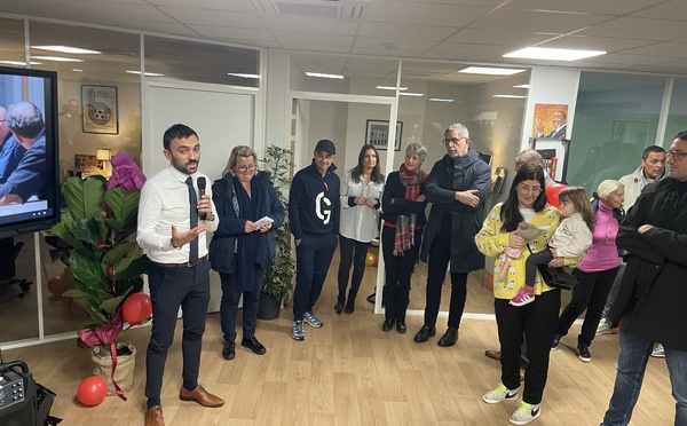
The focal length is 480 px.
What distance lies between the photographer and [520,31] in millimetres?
3141

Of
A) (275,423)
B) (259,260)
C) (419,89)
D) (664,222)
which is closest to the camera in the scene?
(664,222)

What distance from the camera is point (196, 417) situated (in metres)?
3.02

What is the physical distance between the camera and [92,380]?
3.08 metres

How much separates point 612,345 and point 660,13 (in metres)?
3.17

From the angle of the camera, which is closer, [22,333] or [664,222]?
[664,222]

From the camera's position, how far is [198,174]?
9.63ft

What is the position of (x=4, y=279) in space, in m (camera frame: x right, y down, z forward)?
(-2.89, 0.57, 4.09)

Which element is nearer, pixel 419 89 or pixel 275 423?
pixel 275 423

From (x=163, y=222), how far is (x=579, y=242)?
7.96 ft

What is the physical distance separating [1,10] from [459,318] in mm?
4278

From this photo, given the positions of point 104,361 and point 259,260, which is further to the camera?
point 259,260

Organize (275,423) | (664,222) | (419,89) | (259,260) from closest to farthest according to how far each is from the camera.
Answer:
(664,222)
(275,423)
(259,260)
(419,89)

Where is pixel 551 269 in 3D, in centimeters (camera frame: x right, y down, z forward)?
(125, 34, 289)

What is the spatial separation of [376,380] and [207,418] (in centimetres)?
124

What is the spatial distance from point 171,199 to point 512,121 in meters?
3.54

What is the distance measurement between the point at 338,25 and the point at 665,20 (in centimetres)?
193

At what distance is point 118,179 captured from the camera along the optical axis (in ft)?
10.3

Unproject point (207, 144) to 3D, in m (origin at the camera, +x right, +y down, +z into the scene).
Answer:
(-1.25, -0.63, 4.45)

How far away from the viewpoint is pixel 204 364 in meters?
3.68

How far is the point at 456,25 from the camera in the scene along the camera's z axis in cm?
310

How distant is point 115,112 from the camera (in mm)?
3920

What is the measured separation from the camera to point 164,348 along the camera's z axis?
9.37 ft
